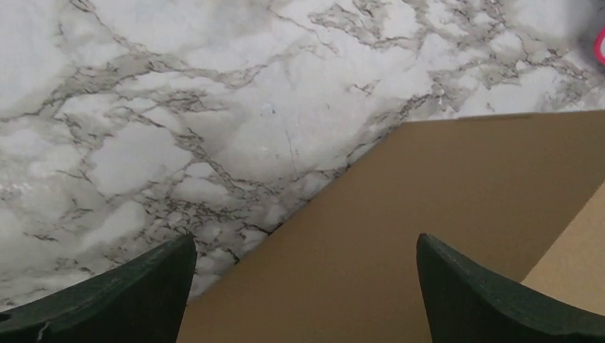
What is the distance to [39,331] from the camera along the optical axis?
6.9cm

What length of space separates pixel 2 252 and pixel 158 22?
162mm

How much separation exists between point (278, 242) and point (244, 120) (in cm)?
8.8

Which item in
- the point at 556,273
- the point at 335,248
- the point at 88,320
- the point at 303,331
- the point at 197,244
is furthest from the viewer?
the point at 197,244

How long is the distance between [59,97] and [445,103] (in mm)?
292

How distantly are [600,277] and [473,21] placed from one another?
0.286 meters

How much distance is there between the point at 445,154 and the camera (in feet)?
0.791

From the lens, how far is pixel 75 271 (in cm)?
24.5

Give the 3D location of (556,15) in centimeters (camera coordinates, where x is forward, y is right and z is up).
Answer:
(41.5, 26.7, 16.4)

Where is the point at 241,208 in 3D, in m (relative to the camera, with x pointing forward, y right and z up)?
(0.284, -0.042, -0.026)

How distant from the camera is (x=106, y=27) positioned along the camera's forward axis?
252mm

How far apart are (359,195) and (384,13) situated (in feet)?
0.525

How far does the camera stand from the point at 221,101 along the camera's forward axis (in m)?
0.279

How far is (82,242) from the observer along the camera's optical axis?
0.247m

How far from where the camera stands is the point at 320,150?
0.308 meters

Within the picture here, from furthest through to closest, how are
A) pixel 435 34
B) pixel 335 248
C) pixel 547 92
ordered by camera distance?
pixel 547 92 > pixel 435 34 > pixel 335 248

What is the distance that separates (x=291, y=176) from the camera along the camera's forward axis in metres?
0.299

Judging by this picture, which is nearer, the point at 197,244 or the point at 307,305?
the point at 307,305

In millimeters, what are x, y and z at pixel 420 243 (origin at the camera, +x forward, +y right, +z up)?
(145, 43, -26)

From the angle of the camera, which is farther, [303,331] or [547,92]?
[547,92]

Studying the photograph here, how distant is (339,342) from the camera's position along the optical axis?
0.157 m

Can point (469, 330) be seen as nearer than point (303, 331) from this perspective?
Yes

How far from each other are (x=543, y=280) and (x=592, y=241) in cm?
3.0
